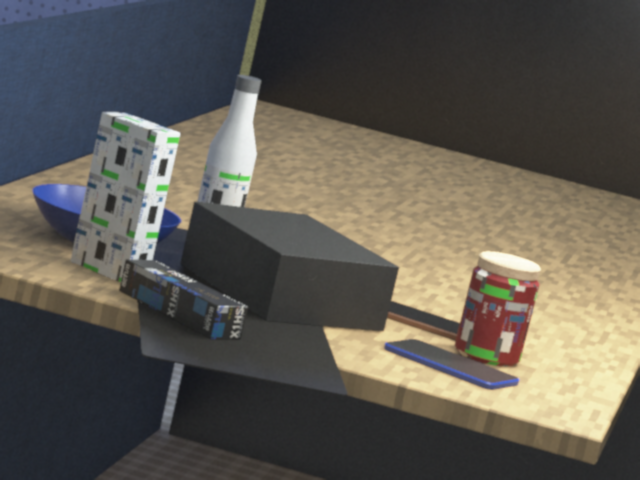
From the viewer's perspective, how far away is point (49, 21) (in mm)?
3442

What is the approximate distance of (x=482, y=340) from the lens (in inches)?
115.19

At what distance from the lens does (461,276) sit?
134.44 inches

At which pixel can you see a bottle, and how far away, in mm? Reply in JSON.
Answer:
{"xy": [232, 150], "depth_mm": 3122}

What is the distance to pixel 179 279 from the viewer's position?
9.235ft

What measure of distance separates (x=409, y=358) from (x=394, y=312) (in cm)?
19.7

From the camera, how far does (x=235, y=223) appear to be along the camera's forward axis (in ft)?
9.783

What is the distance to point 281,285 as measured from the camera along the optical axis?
2.880 metres

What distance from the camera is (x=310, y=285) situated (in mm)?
2899

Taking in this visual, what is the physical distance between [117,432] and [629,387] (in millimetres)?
1596

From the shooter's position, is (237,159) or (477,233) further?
(477,233)

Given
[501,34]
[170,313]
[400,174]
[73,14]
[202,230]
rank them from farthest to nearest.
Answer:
[501,34]
[400,174]
[73,14]
[202,230]
[170,313]

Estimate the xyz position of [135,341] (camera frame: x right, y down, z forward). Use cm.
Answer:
(-32.4, 17.8, 438.3)

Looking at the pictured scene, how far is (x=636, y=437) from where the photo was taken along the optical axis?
4535 millimetres

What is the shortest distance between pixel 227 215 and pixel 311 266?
0.173m

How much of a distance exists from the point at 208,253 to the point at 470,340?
338 millimetres

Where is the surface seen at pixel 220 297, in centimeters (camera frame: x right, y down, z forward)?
(-11.1, 6.4, 277.4)

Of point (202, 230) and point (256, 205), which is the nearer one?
point (202, 230)
